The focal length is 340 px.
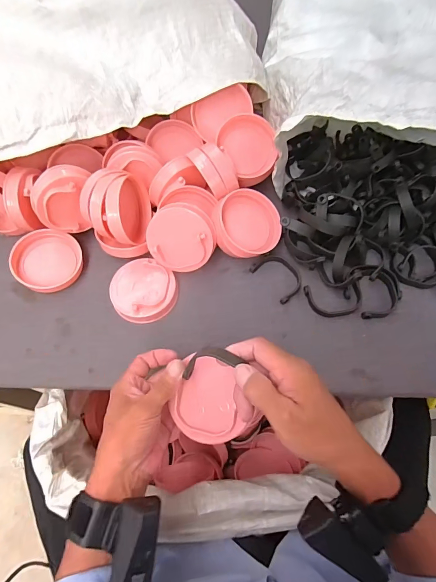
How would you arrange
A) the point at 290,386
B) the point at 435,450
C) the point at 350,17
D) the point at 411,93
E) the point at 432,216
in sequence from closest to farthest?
the point at 290,386
the point at 411,93
the point at 432,216
the point at 350,17
the point at 435,450

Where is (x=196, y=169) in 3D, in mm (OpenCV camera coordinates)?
(-32, -177, 497)

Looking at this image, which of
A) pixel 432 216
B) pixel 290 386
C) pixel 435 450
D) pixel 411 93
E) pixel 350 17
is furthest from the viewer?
pixel 435 450

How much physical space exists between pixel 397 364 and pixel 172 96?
52.4cm

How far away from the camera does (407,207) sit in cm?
49.1

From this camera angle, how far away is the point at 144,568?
0.904 feet

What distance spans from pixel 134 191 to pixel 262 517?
0.49 metres

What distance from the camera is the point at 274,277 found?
1.701 ft

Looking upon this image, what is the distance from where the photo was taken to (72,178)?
47.5cm

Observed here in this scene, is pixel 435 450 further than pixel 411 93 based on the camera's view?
Yes

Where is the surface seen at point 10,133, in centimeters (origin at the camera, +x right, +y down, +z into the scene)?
(-28.4, -21.6, 46.8)

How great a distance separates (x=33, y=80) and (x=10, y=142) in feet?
0.34

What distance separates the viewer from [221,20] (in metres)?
0.56

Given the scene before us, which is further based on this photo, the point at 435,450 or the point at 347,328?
the point at 435,450

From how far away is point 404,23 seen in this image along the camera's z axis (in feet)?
2.04

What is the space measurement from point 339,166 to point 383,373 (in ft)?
1.03

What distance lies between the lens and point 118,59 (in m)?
0.54

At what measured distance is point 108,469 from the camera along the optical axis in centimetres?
30.7

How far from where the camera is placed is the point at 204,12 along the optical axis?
551 millimetres

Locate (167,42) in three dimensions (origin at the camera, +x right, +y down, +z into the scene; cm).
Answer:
(-8.1, -39.6, 54.5)

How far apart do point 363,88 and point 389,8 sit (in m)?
0.30

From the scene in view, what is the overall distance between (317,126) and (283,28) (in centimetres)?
22.7

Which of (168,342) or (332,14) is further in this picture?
(332,14)
